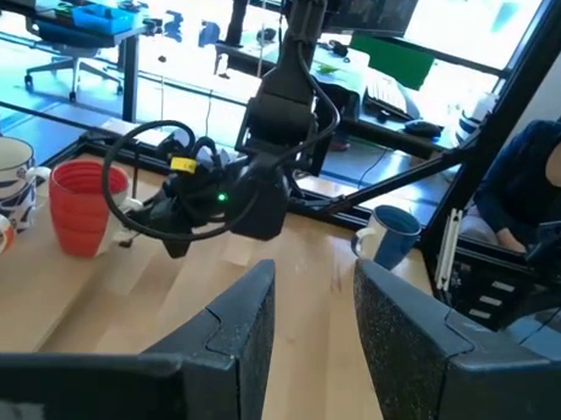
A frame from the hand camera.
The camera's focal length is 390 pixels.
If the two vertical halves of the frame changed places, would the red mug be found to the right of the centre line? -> Yes.
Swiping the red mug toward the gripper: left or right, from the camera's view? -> Right.
